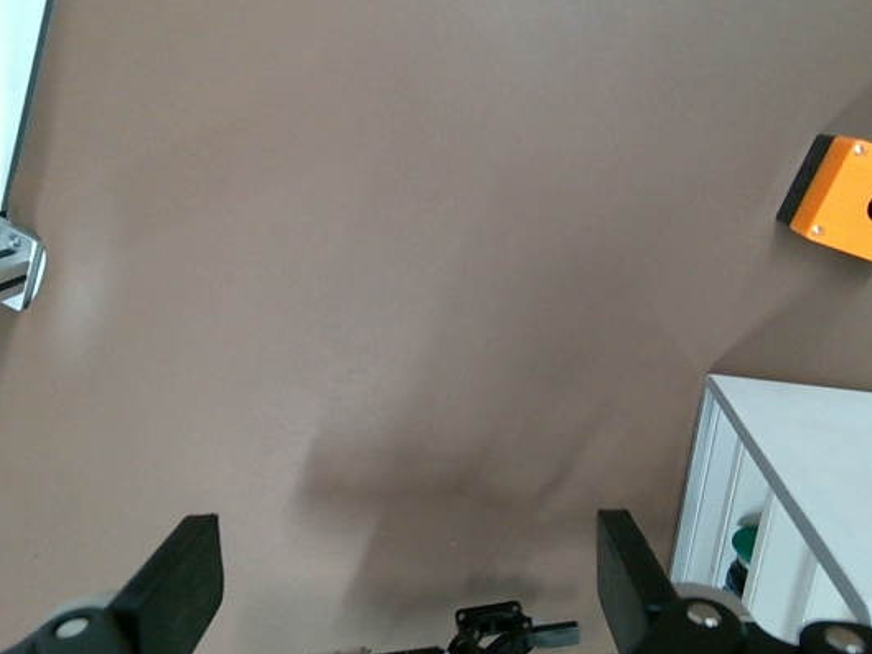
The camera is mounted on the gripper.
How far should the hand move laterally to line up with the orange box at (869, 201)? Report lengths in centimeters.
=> 29.8 centimeters right
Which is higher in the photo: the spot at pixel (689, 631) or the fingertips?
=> The fingertips
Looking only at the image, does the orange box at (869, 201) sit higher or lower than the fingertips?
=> Higher
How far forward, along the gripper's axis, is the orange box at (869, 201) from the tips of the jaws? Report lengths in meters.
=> Roughly 0.275 meters
